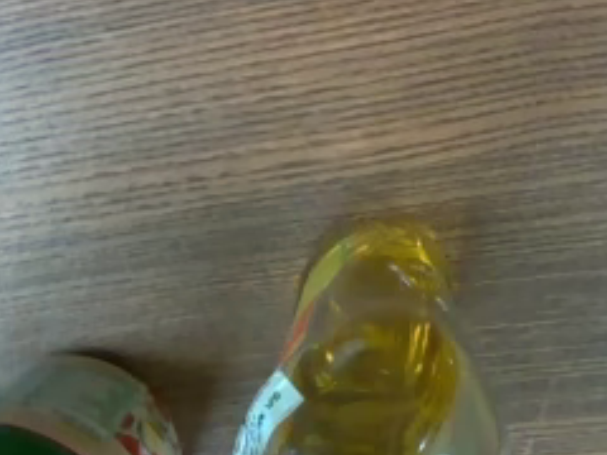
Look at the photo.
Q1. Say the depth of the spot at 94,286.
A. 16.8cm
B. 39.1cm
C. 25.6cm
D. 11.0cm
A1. C.

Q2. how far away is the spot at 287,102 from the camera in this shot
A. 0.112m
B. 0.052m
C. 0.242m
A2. C.

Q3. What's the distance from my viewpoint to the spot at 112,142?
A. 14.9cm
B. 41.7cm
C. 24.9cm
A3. C.

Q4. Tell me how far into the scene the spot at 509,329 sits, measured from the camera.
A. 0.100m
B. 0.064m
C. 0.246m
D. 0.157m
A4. C.

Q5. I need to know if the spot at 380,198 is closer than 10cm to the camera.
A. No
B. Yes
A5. A.

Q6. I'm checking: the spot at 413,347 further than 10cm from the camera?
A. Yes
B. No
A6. A.

